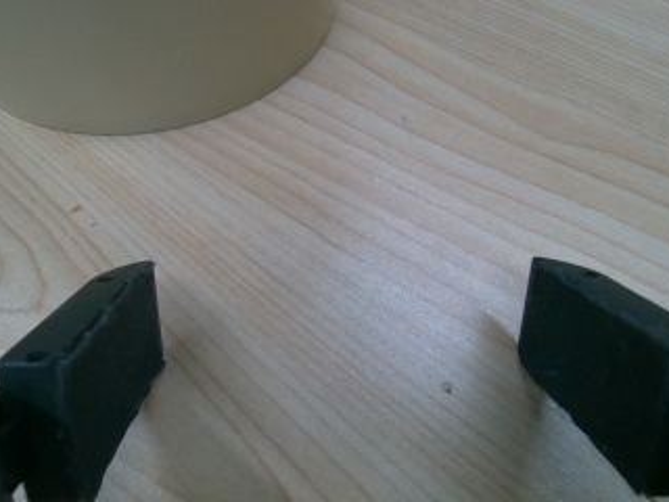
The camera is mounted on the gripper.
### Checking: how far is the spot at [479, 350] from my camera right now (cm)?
Around 10.4 centimeters.

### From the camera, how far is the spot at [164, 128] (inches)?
5.1 inches.

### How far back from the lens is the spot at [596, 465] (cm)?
Close to 9.4 centimeters.

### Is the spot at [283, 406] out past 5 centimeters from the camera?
yes

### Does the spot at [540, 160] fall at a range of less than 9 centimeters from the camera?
no

